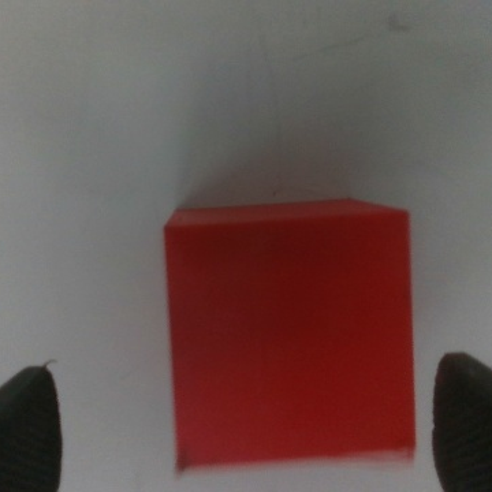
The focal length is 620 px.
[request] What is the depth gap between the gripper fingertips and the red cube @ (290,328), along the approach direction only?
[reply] Approximately 0.008 meters.
